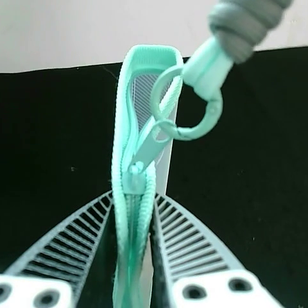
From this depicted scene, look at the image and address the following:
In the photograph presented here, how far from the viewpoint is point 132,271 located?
4.85 inches

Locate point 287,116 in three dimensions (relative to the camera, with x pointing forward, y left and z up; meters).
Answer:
(0.424, -0.194, 0.054)

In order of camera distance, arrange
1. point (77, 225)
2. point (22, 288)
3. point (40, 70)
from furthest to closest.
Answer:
point (40, 70)
point (77, 225)
point (22, 288)

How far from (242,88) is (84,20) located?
0.276 metres

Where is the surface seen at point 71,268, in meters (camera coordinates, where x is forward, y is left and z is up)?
(0.089, 0.025, -0.035)

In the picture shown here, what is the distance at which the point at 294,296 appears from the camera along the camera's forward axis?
0.287 m

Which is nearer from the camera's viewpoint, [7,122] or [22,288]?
[22,288]

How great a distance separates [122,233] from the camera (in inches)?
4.75

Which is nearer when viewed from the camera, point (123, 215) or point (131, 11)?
point (123, 215)

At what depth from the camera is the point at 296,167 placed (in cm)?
37.3

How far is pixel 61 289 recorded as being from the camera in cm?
7.3

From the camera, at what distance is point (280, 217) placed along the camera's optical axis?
0.333m

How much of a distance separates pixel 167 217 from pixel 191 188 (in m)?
0.238

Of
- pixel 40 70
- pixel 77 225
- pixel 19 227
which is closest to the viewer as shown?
pixel 77 225

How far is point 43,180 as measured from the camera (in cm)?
40.6

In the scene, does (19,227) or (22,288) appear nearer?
(22,288)

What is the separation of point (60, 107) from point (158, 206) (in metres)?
0.389

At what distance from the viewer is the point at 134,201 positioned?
0.420 feet

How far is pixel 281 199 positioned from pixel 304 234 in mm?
44

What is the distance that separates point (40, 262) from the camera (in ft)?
0.296

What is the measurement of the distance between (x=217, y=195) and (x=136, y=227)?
237mm

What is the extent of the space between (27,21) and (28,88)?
0.105 m

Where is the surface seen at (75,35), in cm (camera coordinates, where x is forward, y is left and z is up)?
(48.1, 13.0, 19.6)
